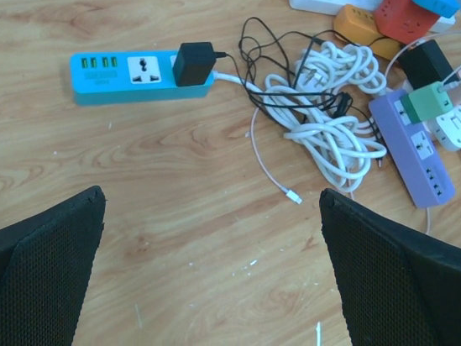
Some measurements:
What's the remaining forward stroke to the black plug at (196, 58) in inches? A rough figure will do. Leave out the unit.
9

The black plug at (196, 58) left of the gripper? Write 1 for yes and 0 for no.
1

